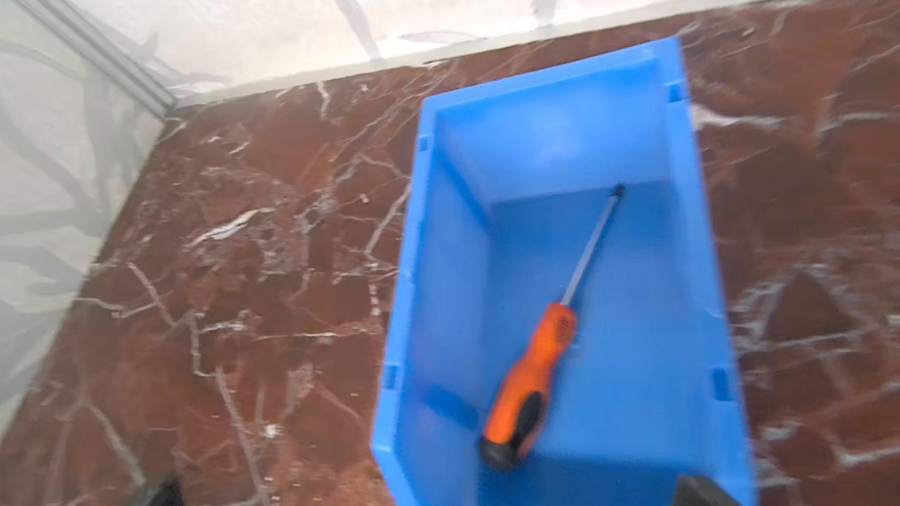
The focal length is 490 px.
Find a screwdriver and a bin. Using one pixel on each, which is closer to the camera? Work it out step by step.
Screwdriver: pixel (524, 396), depth ≈ 29.8 cm
Bin: pixel (529, 146), depth ≈ 34.0 cm
Comparison: 29.8 < 34.0
Answer: screwdriver
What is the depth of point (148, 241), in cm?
59.5
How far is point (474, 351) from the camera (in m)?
0.335
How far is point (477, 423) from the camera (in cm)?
32.6
